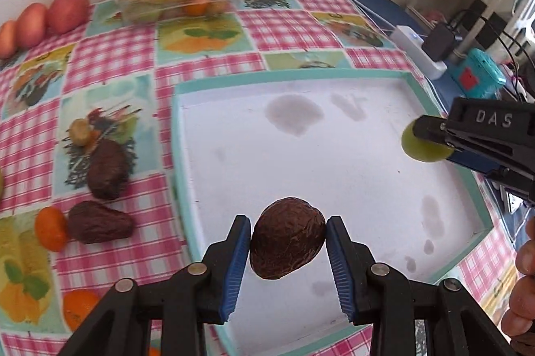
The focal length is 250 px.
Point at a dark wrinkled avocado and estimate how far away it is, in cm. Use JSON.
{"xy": [288, 238], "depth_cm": 10.8}
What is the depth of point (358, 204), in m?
0.213
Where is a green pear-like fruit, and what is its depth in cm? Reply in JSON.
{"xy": [421, 150], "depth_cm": 17.4}
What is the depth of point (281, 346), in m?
0.143
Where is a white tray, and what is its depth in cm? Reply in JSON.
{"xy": [315, 135], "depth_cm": 24.0}
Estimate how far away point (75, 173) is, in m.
0.168
